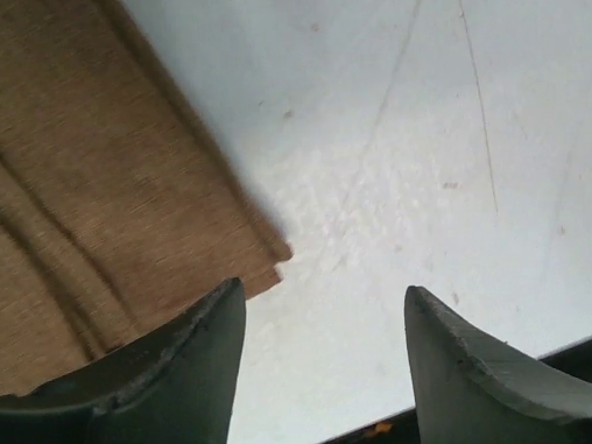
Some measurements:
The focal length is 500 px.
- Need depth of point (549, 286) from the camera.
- 0.243 m
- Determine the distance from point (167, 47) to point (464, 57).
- 0.113 m
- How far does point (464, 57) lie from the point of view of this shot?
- 0.196 m
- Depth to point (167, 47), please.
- 0.184 m
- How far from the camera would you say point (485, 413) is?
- 0.074 m
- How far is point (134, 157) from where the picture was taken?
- 0.192 m
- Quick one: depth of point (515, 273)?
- 0.238 m
